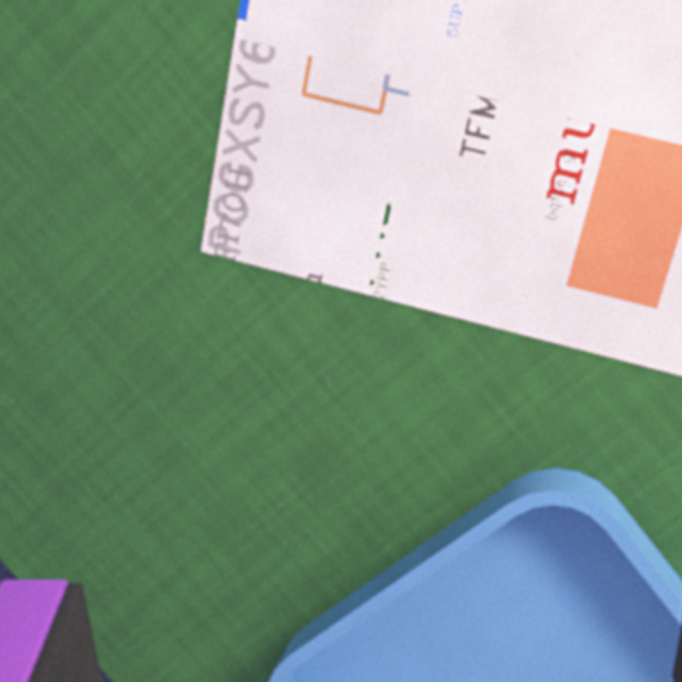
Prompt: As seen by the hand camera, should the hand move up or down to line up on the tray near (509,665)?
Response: down

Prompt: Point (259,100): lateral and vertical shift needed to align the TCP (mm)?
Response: left by 46; up by 5

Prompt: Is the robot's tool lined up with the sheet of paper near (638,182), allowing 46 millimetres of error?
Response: No.

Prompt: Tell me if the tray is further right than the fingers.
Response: Yes.

